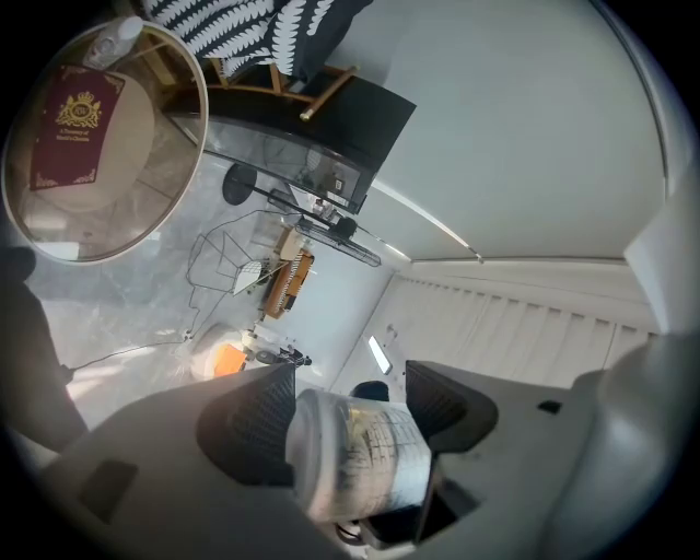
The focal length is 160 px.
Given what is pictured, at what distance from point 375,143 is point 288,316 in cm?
438.3

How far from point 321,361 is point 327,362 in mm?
195

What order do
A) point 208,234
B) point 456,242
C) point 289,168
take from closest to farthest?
1. point 289,168
2. point 208,234
3. point 456,242

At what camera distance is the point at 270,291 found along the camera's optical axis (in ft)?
12.03

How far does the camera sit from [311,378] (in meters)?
4.49

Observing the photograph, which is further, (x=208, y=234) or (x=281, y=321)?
(x=281, y=321)

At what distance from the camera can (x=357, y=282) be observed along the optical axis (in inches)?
171.93

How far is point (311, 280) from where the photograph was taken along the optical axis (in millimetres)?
4162

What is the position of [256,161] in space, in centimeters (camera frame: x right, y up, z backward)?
(-44.5, 56.1, -60.2)

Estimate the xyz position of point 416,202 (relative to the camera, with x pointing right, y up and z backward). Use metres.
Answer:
(0.636, 0.786, -1.487)

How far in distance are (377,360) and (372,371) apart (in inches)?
32.47

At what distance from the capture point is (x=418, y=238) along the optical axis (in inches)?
91.88

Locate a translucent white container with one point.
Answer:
(356, 464)

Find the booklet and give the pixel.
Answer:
[72,130]

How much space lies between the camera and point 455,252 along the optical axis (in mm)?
2057

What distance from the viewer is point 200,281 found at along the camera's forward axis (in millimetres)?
1257

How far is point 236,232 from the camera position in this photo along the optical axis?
1528mm

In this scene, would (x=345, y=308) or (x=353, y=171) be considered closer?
(x=353, y=171)

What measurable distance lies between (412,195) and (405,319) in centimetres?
263.5
